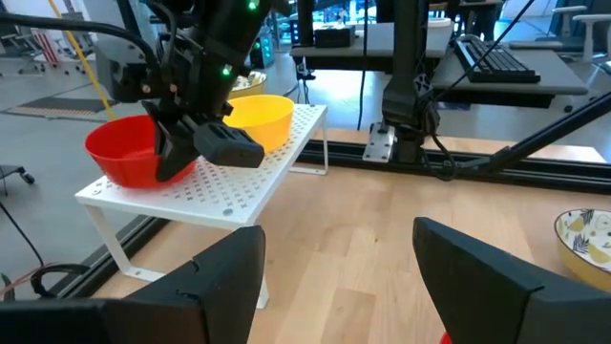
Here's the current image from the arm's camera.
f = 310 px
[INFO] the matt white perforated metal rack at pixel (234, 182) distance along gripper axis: 8.9 inches.
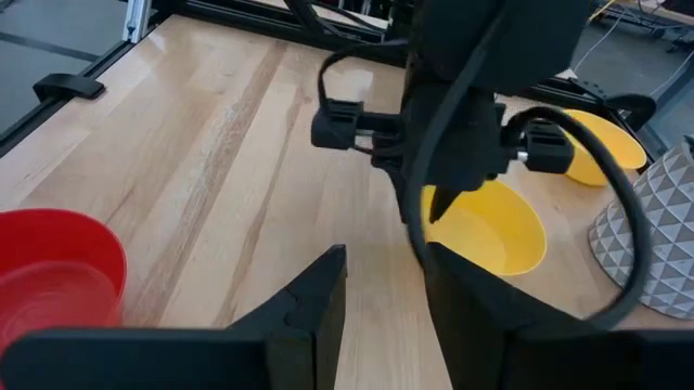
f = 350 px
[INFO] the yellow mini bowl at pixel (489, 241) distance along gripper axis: 8.2 inches.
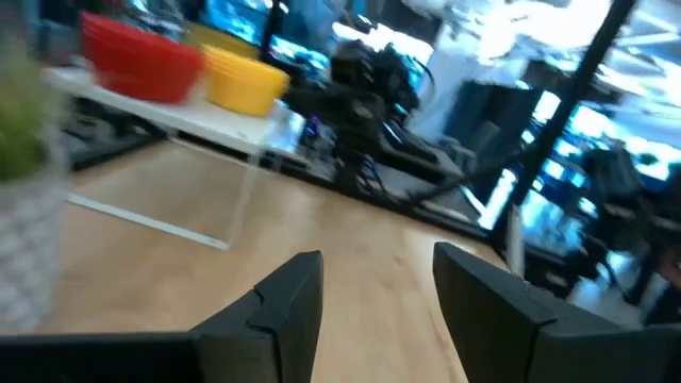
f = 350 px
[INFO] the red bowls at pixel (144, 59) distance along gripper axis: 10.2 inches.
